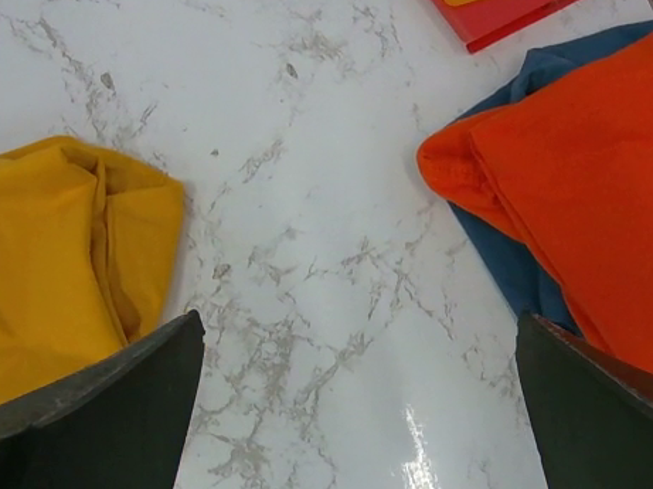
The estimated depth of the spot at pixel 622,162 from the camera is 31cm.
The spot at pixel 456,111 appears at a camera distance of 38cm.
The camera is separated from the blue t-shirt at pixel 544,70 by 33cm.
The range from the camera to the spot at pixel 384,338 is 34cm.
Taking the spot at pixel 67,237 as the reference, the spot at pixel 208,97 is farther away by 7cm.
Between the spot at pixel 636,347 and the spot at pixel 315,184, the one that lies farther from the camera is the spot at pixel 315,184.
